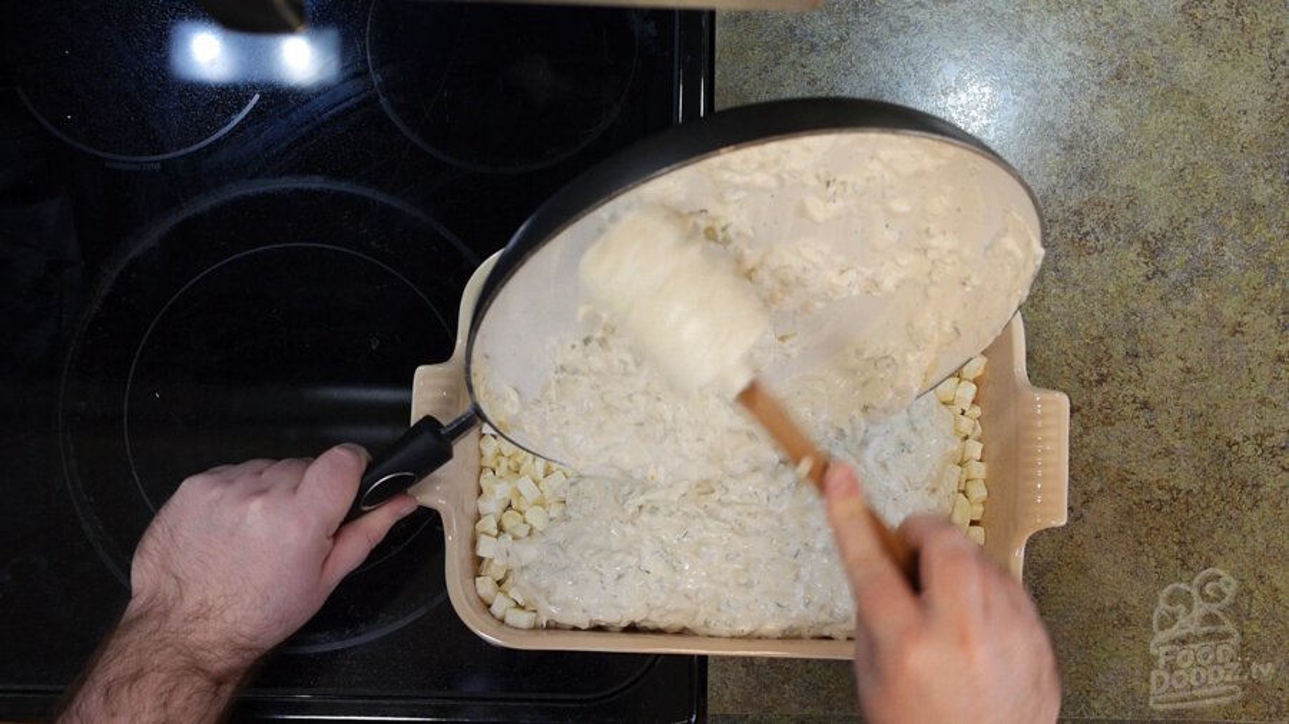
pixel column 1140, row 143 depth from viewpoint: 0.800 meters.
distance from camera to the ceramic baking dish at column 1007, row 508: 0.713 meters.
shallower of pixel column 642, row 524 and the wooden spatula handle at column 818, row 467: The wooden spatula handle at column 818, row 467.
